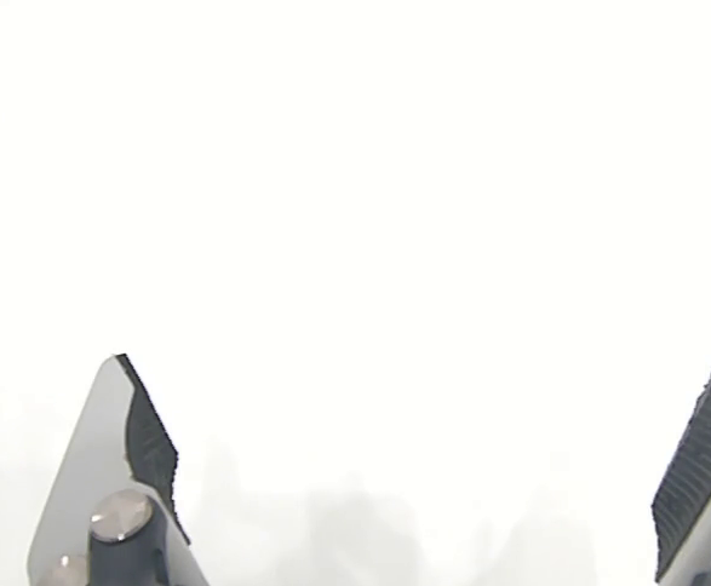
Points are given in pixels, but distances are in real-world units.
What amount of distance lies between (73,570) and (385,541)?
0.117 metres

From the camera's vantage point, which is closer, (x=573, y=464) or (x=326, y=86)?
(x=573, y=464)

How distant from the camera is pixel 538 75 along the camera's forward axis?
1.009 feet

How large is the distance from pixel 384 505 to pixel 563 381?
0.254 feet

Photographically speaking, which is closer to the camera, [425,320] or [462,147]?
[425,320]

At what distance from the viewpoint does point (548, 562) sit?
178mm

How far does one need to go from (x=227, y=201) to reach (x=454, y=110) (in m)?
0.119

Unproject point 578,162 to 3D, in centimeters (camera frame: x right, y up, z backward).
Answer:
(10.4, 6.2, -27.2)

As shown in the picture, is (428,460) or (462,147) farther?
(462,147)

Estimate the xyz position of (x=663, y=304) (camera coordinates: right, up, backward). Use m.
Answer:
(0.124, -0.006, -0.228)

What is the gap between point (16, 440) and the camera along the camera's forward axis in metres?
0.205

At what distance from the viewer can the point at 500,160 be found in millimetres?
273

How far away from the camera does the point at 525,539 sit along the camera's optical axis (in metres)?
0.182

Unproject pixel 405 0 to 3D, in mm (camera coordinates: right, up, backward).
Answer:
(26, 170, -341)

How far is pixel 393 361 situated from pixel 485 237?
7.0 cm

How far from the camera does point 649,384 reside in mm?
209

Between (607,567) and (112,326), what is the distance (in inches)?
7.35

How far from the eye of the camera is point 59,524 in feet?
0.291

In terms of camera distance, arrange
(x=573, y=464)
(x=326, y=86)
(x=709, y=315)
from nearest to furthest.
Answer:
(x=573, y=464) < (x=709, y=315) < (x=326, y=86)

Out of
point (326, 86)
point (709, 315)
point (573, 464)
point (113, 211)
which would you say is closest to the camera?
point (573, 464)

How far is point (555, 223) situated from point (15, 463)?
21.4 centimetres

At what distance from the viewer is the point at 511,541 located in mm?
181

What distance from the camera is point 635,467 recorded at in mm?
192
